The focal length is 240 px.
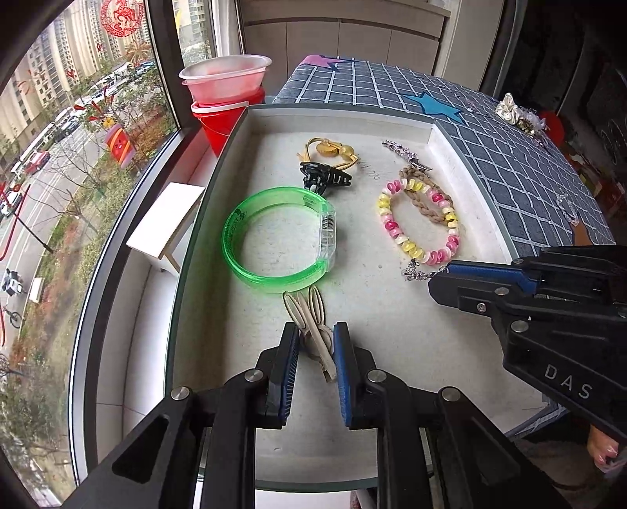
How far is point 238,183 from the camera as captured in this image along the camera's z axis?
17.9 cm

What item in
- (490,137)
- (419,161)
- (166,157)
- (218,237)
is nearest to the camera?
(218,237)

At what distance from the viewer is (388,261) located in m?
0.154

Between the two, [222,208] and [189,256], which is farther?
[222,208]

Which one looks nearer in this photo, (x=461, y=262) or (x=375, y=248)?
(x=461, y=262)

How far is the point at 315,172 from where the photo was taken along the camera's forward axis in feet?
0.560

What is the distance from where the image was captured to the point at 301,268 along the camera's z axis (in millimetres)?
148

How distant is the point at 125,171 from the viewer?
63.1 cm

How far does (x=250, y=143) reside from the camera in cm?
20.8

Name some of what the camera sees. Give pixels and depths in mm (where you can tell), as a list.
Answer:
- pink bowl (227, 78): 642 mm
- red bucket (223, 121): 808 mm
- beige hair clip (310, 319): 130 mm
- green bangle (274, 239)
- tray (396, 116): 211 mm

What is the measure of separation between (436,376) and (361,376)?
7.0 cm

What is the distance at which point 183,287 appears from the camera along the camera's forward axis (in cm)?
10.7

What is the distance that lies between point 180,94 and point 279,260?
1.166m

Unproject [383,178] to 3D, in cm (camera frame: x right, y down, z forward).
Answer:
(5.8, -7.7, 19.3)

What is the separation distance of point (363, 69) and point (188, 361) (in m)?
0.590

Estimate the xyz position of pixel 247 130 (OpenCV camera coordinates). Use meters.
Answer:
(-0.067, -0.134, 0.202)

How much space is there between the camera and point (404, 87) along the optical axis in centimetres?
34.5

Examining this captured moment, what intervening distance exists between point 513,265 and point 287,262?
0.441 feet
